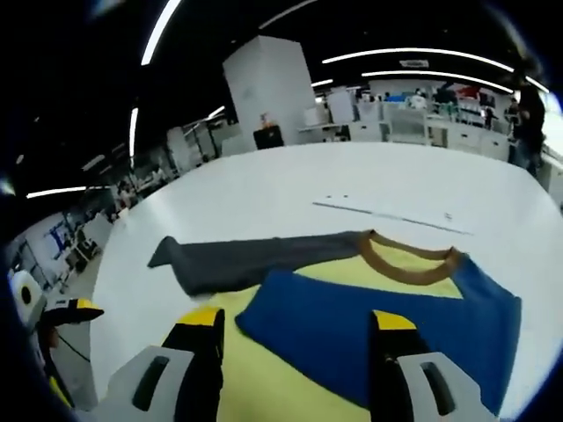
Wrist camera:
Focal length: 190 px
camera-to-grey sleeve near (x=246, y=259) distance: 25.5 cm
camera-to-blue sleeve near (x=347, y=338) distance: 13.3 cm
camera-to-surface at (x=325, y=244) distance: 24.6 cm
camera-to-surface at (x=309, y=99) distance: 270.4 cm
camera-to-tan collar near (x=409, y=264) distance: 17.8 cm
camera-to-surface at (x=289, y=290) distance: 19.4 cm
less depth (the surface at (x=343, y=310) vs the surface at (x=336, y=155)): the surface at (x=343, y=310)
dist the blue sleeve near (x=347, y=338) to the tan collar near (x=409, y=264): 11.0 cm
